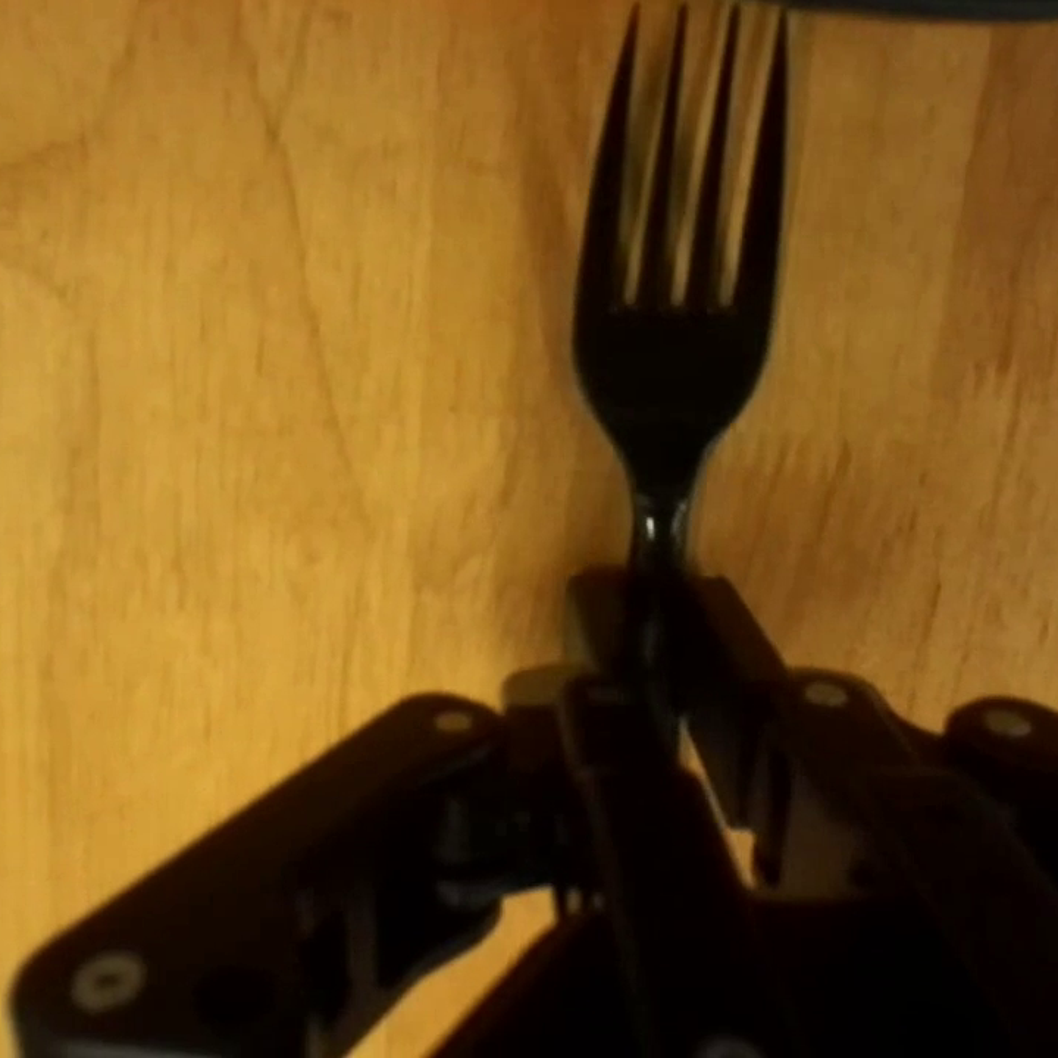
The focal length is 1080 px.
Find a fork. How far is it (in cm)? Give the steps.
Location: (666, 350)
Endpoints: (577, 279), (773, 301)
Span in the image = sqrt((773 - 577)**2 + (301 - 279)**2) = 197 px
Physical span ~ 2.8 cm
Depth = focal length * physical span / span in the image = 1080 * 2.8 / 197 = 15.4 cm
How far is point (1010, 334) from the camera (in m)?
0.159
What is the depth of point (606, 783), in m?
0.102
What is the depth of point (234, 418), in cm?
17.0
